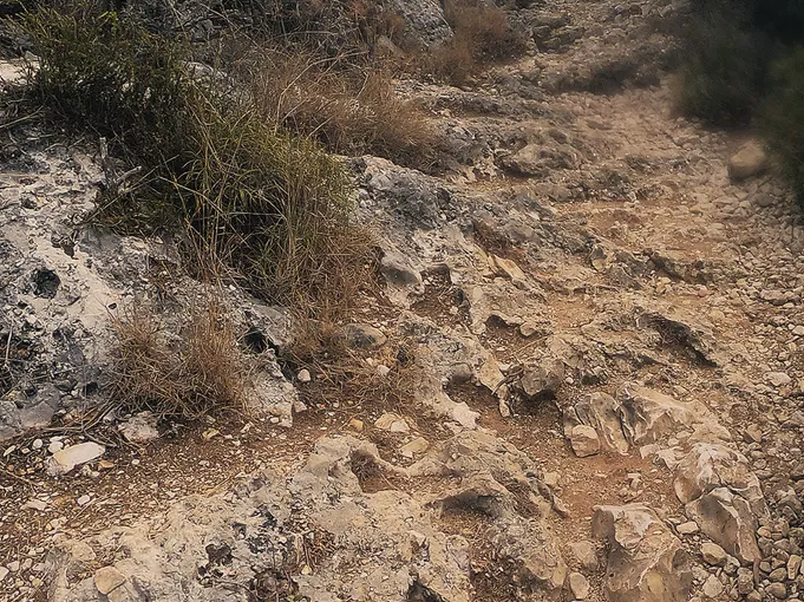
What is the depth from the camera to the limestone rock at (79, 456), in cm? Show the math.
Edge pixels: (47, 472), (102, 446)
Physical size across the view: about 25.2 cm
Size in the image = sqrt((102 - 47)^2 + (472 - 446)^2) = 61 px
Focal length: about 790 px
Depth = focal length * physical size / size in the image = 790 * 25.2 / 61 = 326.4 cm
